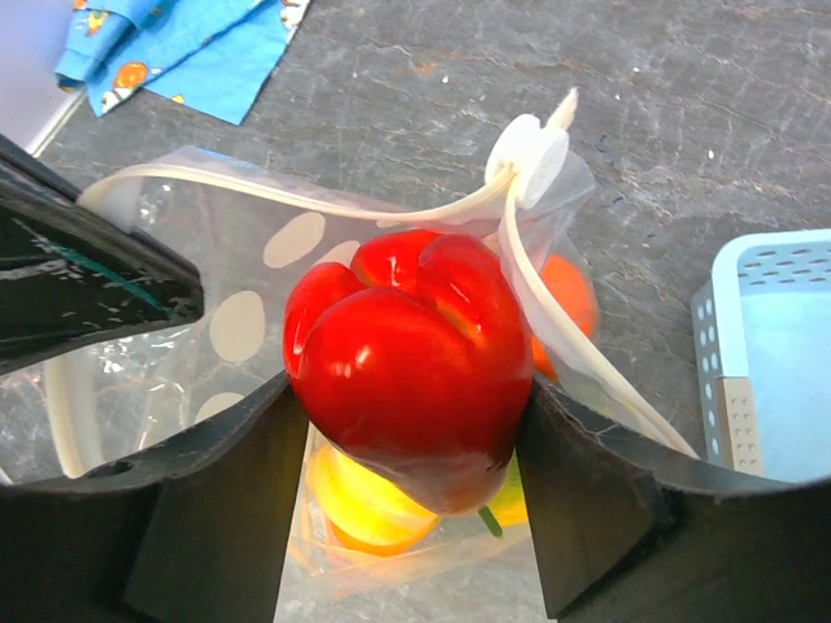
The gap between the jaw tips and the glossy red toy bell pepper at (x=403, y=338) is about 1.7 in.
